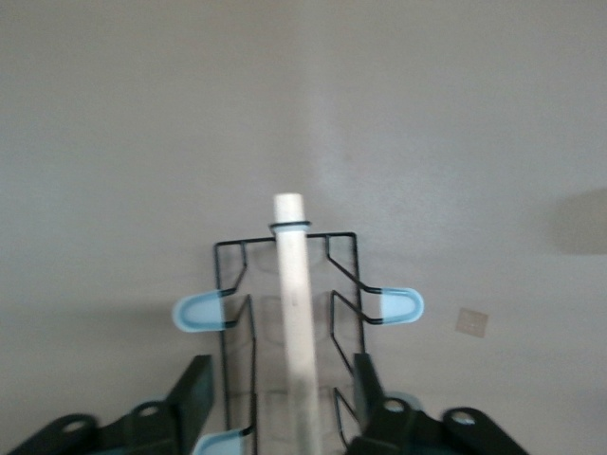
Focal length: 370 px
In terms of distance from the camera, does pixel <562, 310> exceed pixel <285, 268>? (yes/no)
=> yes
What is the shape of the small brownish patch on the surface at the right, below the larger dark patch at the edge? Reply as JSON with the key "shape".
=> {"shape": "square"}
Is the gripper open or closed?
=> The gripper is open, with its two black fingers spread apart.
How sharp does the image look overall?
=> The image looks soft and slightly blurry.
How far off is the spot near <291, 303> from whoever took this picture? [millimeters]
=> 208
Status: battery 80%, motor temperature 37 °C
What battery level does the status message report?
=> The status message reports a battery level of 80%.
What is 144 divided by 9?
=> It is 16.
